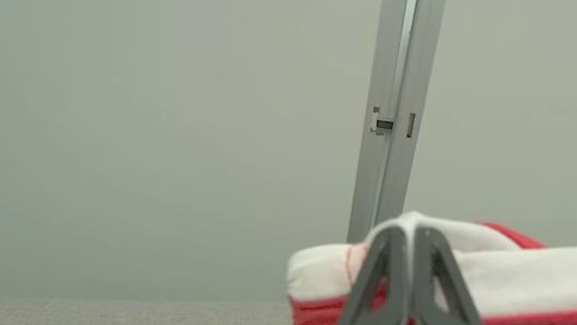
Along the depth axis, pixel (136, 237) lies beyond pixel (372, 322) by 68 cm.
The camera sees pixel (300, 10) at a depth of 68 cm.
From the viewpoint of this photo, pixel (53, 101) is 70 cm away.
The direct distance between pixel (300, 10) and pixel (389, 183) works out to 26 cm.
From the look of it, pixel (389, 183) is 75 cm from the camera.
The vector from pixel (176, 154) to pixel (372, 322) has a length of 67 cm.
